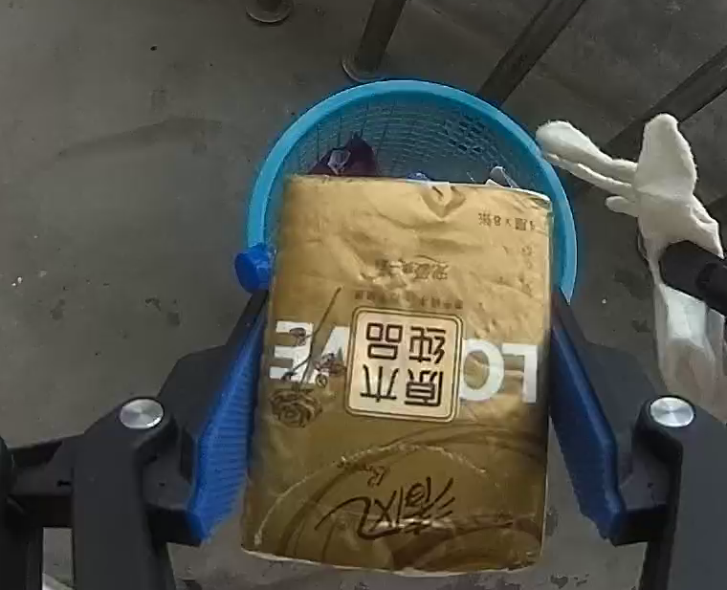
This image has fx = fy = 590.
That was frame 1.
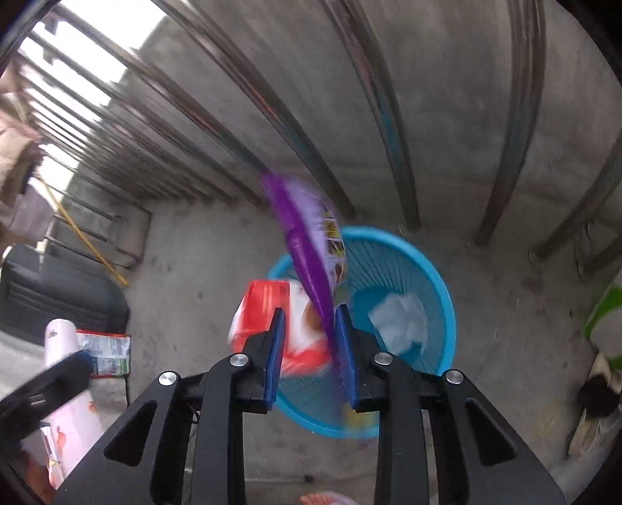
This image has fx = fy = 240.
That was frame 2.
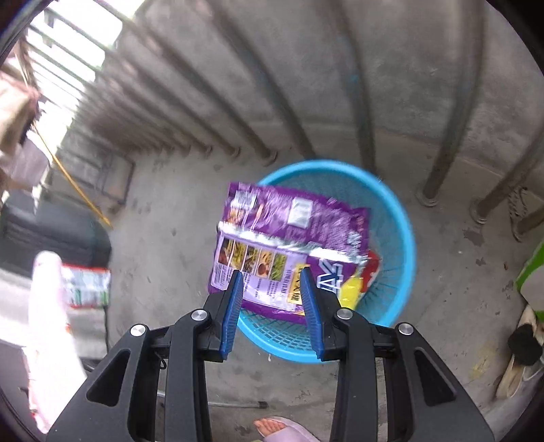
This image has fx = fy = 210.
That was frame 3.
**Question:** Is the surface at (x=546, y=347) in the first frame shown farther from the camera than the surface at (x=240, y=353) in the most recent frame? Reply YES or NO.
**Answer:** NO

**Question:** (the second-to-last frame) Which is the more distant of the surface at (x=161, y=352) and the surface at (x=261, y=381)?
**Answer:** the surface at (x=161, y=352)

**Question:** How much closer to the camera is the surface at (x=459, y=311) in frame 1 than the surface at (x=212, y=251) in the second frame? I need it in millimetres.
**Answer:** 638 mm

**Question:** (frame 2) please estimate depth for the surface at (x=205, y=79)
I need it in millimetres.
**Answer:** roughly 347 mm

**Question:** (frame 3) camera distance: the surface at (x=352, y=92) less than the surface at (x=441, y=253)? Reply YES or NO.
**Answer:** YES

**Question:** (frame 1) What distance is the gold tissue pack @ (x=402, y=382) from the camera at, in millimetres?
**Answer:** roughly 98 mm

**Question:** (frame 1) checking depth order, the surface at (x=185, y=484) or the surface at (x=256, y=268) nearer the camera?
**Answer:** the surface at (x=185, y=484)

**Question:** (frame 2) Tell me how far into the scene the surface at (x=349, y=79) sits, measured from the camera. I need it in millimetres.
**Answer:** roughly 321 mm

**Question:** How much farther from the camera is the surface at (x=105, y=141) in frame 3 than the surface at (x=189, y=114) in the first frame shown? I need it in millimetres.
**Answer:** 457 mm

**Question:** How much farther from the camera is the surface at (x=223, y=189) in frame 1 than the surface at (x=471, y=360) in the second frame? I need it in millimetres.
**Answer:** 292 mm

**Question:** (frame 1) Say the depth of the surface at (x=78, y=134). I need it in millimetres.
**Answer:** roughly 600 mm

